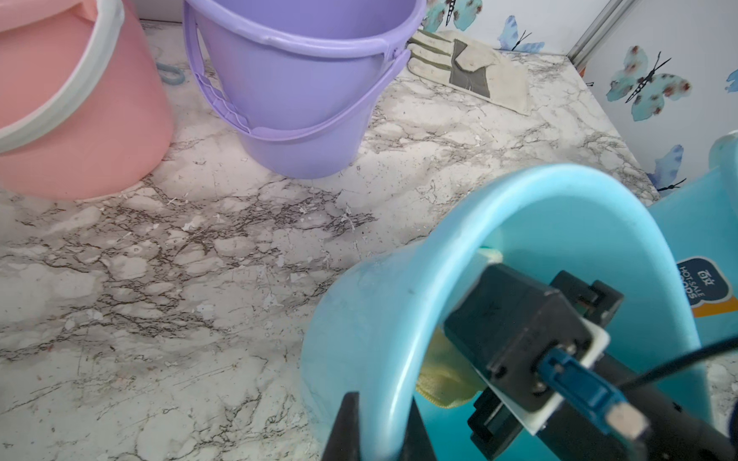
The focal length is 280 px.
Query: Pixel 225,159 and pixel 210,297: which of them is farther from the lens?
Result: pixel 225,159
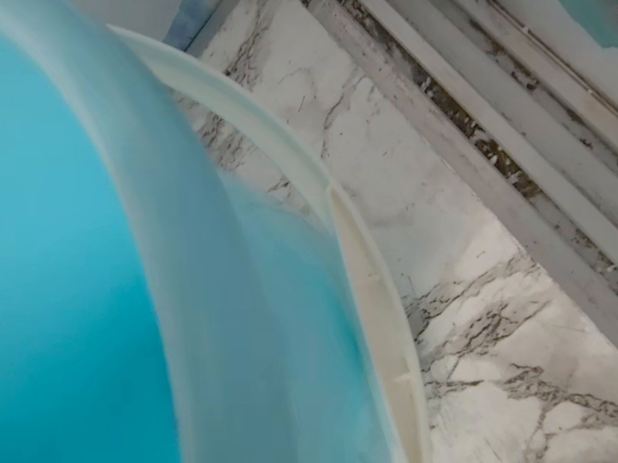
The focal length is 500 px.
Query: Pixel 509,401 and pixel 590,82: which of them is farther from the lens?
Result: pixel 590,82
